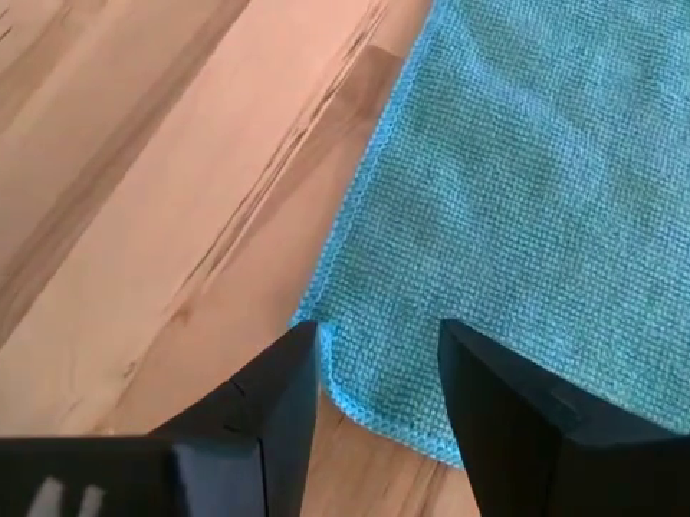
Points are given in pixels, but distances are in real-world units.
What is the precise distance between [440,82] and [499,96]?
20 millimetres

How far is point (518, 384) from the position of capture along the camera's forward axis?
0.073 metres

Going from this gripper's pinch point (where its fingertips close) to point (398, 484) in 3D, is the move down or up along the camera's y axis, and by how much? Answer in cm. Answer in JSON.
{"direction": "down", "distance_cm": 4.4}

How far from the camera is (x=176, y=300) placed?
0.454ft

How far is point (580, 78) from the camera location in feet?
0.527

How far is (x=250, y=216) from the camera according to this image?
145mm

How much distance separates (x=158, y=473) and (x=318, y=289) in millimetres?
103

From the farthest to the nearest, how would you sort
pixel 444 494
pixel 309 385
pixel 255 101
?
pixel 255 101, pixel 444 494, pixel 309 385

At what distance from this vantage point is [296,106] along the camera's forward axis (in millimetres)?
155

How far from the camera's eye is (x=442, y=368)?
0.103m

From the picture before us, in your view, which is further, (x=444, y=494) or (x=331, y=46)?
(x=331, y=46)

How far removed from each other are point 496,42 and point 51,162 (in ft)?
0.510

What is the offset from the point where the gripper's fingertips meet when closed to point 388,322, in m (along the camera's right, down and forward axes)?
(0.005, 0.000, 0.027)

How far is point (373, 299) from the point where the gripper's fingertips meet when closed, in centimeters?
2.9

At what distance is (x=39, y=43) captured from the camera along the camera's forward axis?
0.158 meters

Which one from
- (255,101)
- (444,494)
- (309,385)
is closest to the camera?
(309,385)

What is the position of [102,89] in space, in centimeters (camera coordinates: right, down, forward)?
(-8.2, -5.7, 15.4)

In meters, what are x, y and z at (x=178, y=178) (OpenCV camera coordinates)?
(-0.053, -0.025, 0.147)

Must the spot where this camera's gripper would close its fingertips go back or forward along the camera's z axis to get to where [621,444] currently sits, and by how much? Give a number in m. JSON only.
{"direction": "back", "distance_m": 0.058}

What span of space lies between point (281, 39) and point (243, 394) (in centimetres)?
13.4

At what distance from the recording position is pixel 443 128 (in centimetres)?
15.4

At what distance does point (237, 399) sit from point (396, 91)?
0.121 m

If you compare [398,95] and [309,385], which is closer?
[309,385]

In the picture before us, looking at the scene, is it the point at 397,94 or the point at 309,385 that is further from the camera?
the point at 397,94

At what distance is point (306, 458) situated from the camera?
0.288 feet

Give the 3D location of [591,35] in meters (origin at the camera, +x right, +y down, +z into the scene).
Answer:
(0.086, -0.078, 0.165)
